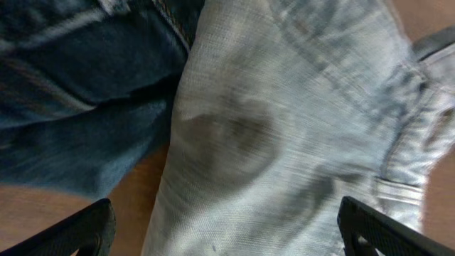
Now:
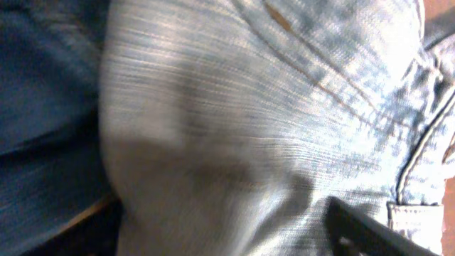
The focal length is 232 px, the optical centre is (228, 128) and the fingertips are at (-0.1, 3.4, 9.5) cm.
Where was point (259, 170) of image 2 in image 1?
[277, 126]
